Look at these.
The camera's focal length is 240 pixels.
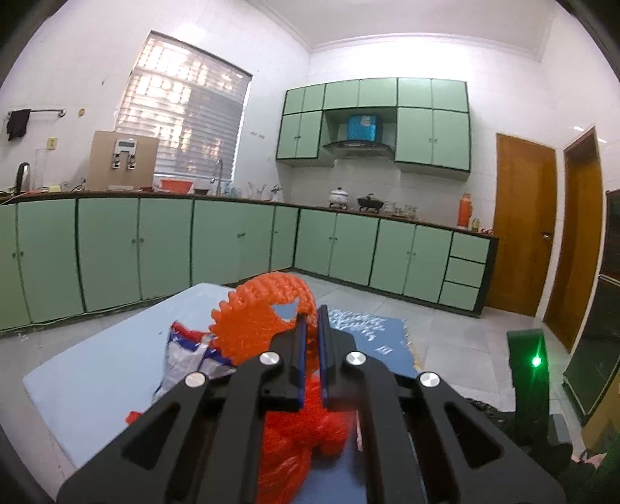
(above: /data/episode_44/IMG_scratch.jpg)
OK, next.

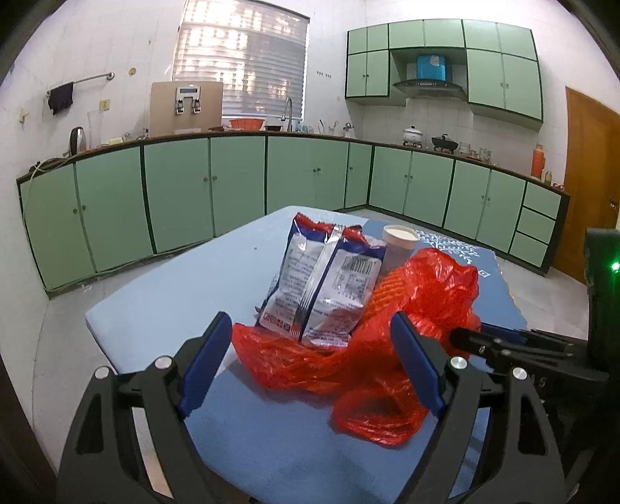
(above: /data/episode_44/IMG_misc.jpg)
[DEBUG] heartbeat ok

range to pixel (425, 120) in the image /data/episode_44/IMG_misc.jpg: 2.32m
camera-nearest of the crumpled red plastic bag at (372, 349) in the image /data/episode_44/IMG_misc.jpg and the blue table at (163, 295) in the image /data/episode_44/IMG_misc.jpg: the crumpled red plastic bag
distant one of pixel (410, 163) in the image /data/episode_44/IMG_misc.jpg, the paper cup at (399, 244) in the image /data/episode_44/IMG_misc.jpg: pixel (410, 163) in the image /data/episode_44/IMG_misc.jpg
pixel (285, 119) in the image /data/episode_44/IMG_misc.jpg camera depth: 2.11m
